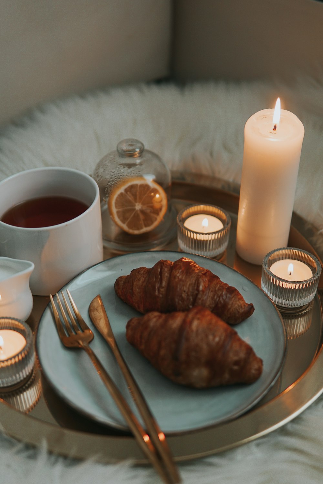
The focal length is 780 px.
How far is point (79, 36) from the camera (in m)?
0.944
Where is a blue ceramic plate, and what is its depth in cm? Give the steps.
Location: (151, 381)
Edges: (36, 346), (282, 358)
Span in the image = sqrt((282 - 36)**2 + (358 - 346)**2) = 246 px
Physical span ~ 20.5 cm
Depth = focal length * physical span / span in the image = 780 * 20.5 / 246 = 65.0 cm
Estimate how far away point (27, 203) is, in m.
0.746
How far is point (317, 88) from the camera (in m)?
0.918
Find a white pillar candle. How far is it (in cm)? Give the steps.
Location: (267, 182)
Edges: (257, 264), (278, 99)
Span in the image = sqrt((278 - 257)**2 + (264 - 99)**2) = 166 px
Physical span ~ 15.7 cm
Depth = focal length * physical span / span in the image = 780 * 15.7 / 166 = 73.8 cm
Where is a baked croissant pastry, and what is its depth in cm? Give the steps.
Location: (181, 291)
Edges: (116, 280), (253, 304)
Span in the image = sqrt((253 - 116)**2 + (304 - 280)**2) = 139 px
Physical span ~ 12.0 cm
Depth = focal length * physical span / span in the image = 780 * 12.0 / 139 = 67.3 cm
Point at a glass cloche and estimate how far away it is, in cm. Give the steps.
Location: (134, 199)
Edges: (127, 139), (142, 249)
Span in the image = sqrt((142 - 127)**2 + (249 - 139)**2) = 111 px
Physical span ~ 11.5 cm
Depth = focal length * physical span / span in the image = 780 * 11.5 / 111 = 80.8 cm
